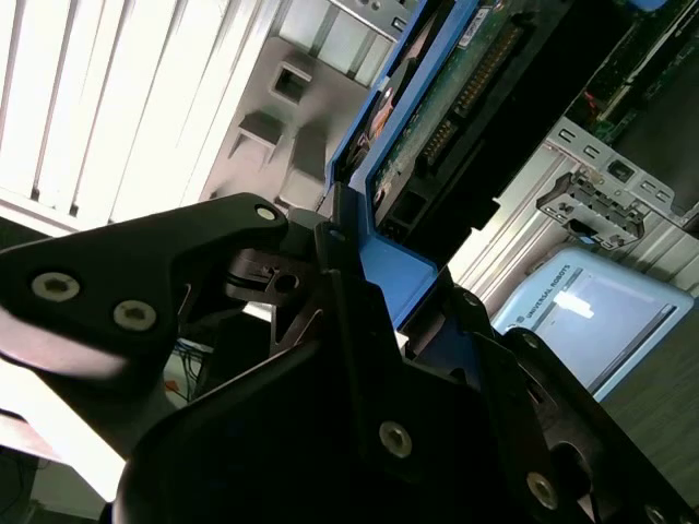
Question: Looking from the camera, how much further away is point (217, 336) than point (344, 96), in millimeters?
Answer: 953

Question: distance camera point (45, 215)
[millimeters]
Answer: 472

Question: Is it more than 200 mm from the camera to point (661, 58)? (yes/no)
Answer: yes

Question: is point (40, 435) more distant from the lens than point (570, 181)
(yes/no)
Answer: no

